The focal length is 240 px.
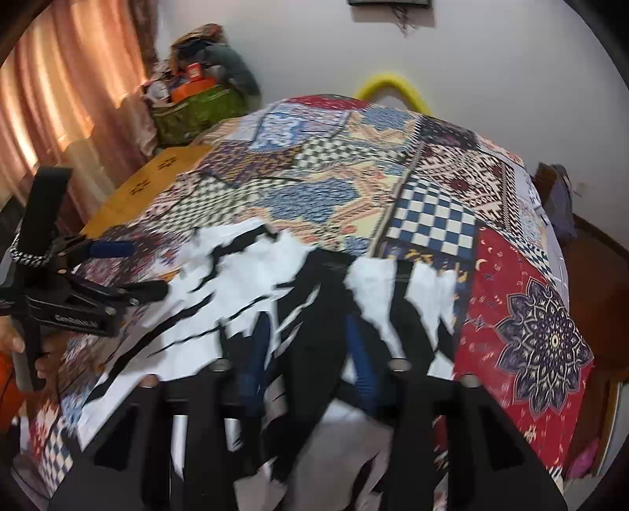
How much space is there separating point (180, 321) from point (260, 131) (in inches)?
21.69

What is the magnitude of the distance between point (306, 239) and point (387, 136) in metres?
0.387

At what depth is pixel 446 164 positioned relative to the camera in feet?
1.272

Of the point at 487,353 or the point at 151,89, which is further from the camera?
the point at 151,89

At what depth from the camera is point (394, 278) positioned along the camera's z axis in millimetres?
159

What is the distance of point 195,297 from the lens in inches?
7.30

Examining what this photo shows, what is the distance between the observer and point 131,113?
1.167 meters

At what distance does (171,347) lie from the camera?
0.528 ft

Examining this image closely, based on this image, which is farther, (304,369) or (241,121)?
(241,121)

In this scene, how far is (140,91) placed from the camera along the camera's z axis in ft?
3.743

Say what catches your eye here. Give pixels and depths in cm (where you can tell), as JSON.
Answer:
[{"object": "garment", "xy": [243, 282], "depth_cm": 18.3}, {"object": "orange curtain", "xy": [59, 99]}, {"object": "yellow ring", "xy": [392, 88]}]

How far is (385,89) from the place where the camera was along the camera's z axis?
101.6cm

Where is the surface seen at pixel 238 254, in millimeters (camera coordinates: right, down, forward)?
(-58, -6, 199)

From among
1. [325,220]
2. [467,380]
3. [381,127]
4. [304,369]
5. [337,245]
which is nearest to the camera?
[467,380]

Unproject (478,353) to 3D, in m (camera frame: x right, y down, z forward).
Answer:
(0.130, 0.070, 0.141)

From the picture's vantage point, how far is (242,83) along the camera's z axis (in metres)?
1.235

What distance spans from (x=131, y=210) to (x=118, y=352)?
56.1 cm

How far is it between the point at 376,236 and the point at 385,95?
124.7cm
